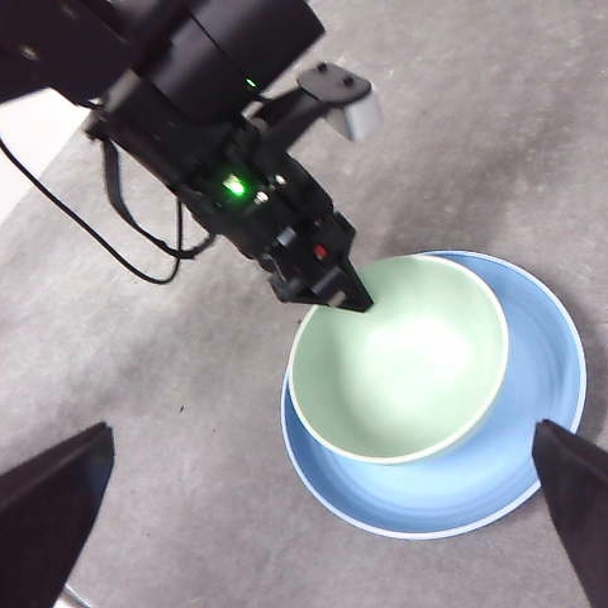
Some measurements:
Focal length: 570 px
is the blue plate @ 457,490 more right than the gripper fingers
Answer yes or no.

Yes

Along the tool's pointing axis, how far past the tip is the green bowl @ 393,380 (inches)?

Approximately 9.2 in

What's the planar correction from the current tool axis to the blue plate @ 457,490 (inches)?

Right 3.1 in, down 6.1 in

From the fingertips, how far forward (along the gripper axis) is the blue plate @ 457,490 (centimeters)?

Approximately 17.1 cm

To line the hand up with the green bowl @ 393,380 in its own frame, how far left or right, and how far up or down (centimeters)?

Right 4.7 cm, down 11.6 cm

